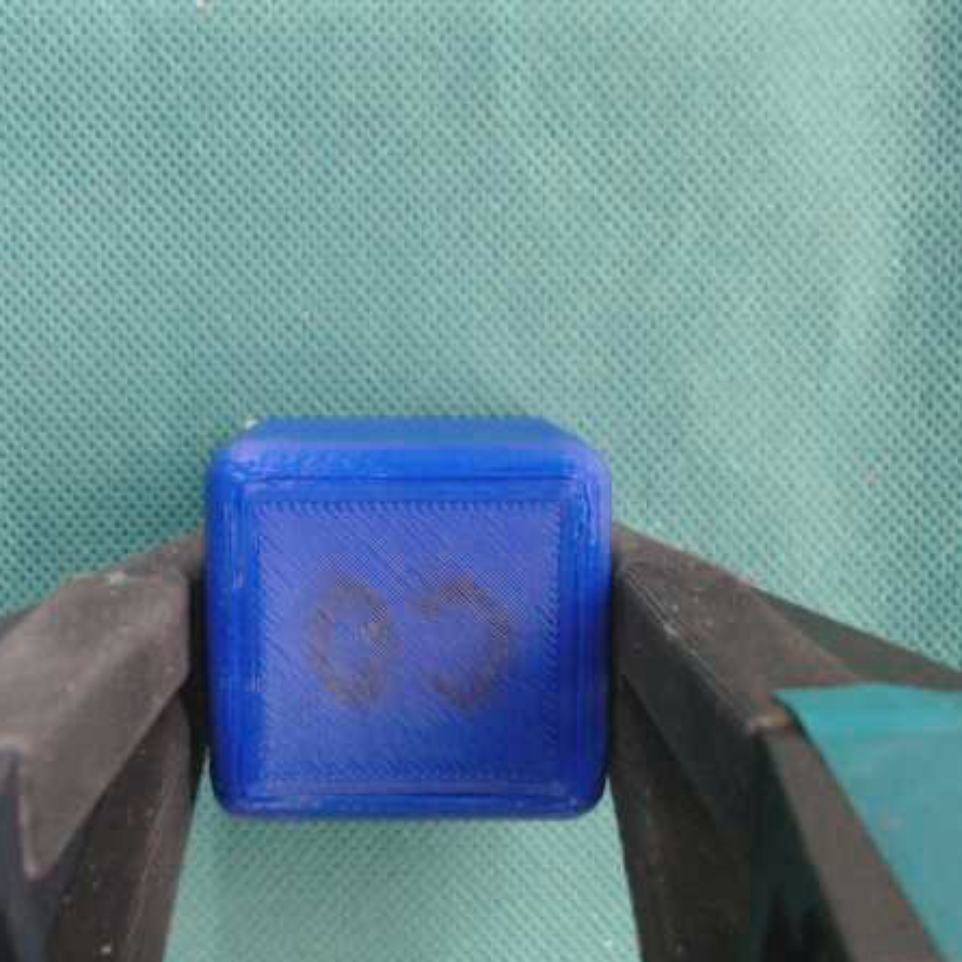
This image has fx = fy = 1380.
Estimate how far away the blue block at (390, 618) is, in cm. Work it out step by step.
True size ≈ 3.9 cm
Endpoints: (206, 618), (608, 618)
Size in the image = 608 − 206 = 402 px
Depth = focal length × true size / size in the image = 1380 × 3.9 / 402 = 13.4 cm
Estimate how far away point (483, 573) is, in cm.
13.3
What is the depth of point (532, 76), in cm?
16.4
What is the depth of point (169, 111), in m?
0.164
